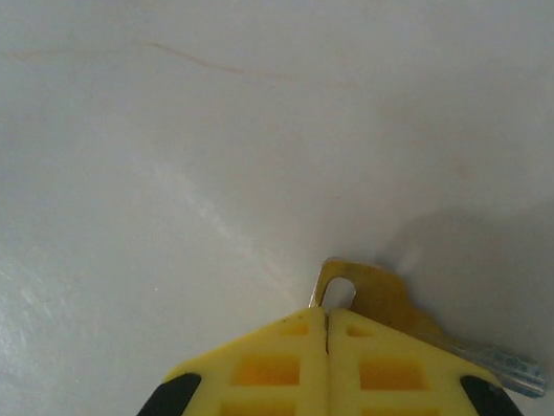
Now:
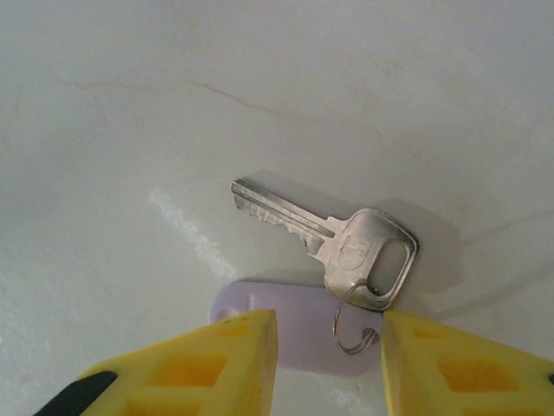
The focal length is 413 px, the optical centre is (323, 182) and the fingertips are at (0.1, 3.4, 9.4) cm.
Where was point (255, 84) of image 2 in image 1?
[212, 38]
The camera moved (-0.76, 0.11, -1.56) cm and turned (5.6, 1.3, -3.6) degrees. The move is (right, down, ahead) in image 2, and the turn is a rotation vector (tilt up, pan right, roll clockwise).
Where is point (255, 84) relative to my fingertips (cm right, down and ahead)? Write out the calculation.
In image 1: (212, 38)
Lens distortion: small
Corrected for the turn = (212, 38) rotated by (-5.6, -1.3, 3.6) degrees = (213, 74)
Parallax in x = 213 - 255 = -42 px
Pixels from centre = 213 - 323 = -110 px
Depth = (focal length × move right - pixels from centre × move ahead) / parallax = (413 × (-0.76) - (-110) × (-1.56)) / (-42) = (-313.88 - 171.6) / (-42) = -485.48 / (-42) = 11.6 cm
Right of the camera = (x - centre x) × depth / focal length = (255 - 323) × 11.6 / 413 = -1.9 cm
Down from the camera = (y - centre y) × depth / focal length = (84 - 182) × 11.6 / 413 = -2.8 cm
Offset = (right, down, depth) - fingertips = (-1.9, -2.8, 11.6) - (0.1, 3.4, 9.4) = (-2.0, -6.2, 2.2) cm
Would the fingertips close on that exact spot? no
